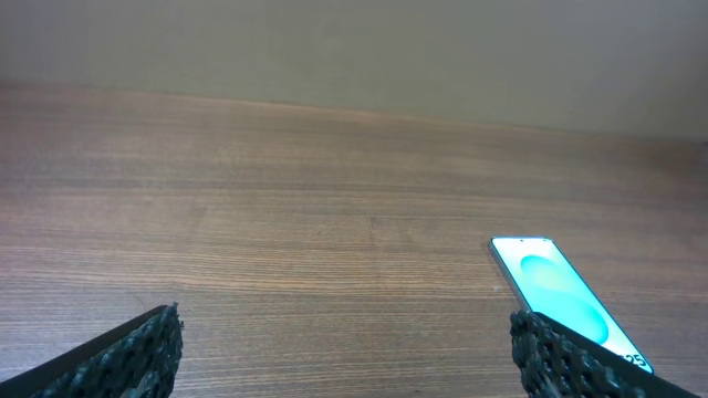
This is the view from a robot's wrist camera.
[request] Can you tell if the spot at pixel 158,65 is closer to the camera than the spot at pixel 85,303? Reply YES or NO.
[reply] NO
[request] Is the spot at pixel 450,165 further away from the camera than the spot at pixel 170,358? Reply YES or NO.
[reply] YES
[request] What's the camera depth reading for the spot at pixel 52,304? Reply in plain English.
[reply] About 10 inches.
